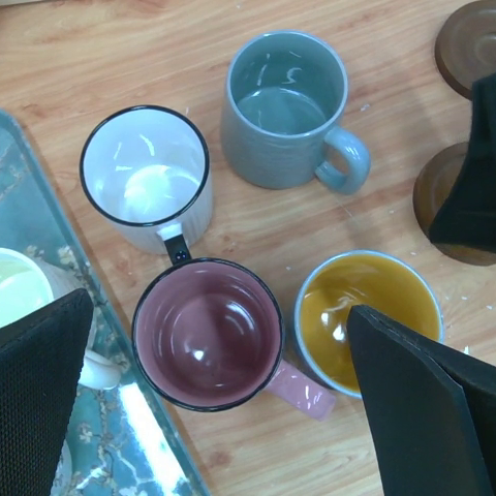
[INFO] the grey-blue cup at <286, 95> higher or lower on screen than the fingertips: higher
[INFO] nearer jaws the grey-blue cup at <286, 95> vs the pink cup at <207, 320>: pink cup
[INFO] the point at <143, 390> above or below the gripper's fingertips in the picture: below
